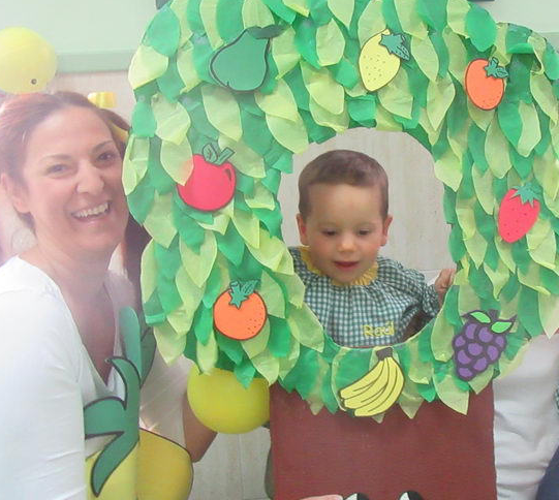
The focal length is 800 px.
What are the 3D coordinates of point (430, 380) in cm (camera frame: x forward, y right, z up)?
(103, 19, -17)

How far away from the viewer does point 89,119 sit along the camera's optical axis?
1101 mm

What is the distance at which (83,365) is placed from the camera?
1.06m

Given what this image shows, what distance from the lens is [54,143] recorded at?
1066 millimetres

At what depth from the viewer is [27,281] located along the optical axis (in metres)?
1.02

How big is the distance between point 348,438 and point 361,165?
1.23 feet

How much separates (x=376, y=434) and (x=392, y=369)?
0.29 ft

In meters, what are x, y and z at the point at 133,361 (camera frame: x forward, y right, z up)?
(1.18, -0.21, -0.16)

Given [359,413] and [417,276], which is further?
[417,276]

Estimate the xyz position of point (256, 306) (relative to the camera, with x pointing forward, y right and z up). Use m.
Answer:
(0.99, -0.03, -0.07)

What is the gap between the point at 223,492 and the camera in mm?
1727

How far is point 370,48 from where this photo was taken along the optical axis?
98cm

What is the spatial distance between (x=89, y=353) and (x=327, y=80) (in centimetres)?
52

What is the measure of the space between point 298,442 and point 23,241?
24.5 inches

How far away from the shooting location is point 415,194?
160 cm

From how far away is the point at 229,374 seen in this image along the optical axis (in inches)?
41.7

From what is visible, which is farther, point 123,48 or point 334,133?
point 123,48

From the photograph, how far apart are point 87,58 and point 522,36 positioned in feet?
2.98

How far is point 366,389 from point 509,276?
0.24 metres

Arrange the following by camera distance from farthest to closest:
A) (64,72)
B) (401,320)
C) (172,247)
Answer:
(64,72) → (401,320) → (172,247)

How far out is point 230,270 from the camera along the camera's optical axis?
992 mm

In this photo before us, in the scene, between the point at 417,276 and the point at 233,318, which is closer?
the point at 233,318

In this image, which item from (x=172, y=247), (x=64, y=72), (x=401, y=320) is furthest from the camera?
(x=64, y=72)
